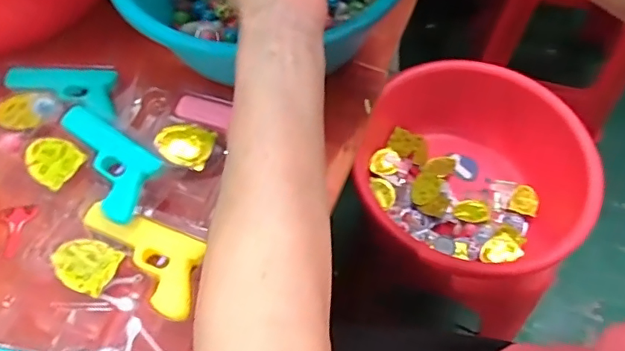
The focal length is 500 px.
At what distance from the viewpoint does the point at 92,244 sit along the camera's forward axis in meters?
0.40

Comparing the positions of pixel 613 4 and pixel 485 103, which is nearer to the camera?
pixel 613 4

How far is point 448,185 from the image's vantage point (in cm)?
75.0

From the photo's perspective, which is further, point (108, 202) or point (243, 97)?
point (108, 202)

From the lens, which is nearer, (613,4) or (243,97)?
(243,97)

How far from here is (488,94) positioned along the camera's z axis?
745mm

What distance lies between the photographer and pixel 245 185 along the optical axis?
263 mm

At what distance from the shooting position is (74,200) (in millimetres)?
413

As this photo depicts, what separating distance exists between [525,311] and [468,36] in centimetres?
96.8

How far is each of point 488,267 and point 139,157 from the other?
1.361ft

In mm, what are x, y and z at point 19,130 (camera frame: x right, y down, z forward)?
(-269, -41, 461)

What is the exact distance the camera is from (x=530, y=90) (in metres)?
0.72

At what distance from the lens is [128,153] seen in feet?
1.38

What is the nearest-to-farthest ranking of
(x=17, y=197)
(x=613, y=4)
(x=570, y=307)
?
(x=613, y=4), (x=17, y=197), (x=570, y=307)

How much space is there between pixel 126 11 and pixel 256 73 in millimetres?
186

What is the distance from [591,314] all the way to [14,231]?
107.8cm

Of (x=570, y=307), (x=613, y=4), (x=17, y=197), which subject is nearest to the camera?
(x=613, y=4)

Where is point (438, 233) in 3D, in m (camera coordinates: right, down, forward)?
(0.184, 0.084, 0.725)

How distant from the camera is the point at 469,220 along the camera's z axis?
729mm

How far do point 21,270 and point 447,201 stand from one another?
54.6 cm

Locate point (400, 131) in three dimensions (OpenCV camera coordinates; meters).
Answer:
(0.140, -0.070, 0.787)

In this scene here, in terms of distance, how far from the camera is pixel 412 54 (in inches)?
60.16

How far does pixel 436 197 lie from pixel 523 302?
0.20 m
